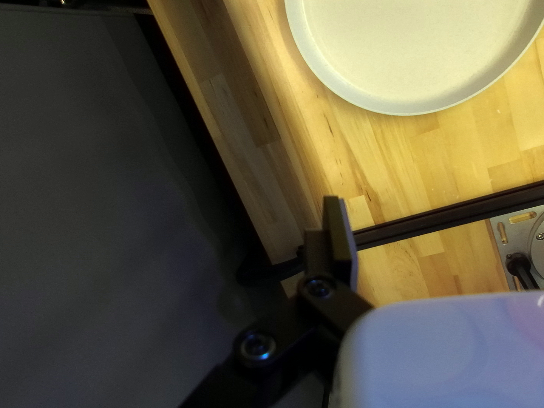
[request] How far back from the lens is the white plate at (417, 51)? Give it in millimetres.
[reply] 416 mm
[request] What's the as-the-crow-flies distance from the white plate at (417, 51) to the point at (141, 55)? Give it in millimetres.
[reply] 379 mm
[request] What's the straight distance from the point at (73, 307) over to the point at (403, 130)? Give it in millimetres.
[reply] 380 mm
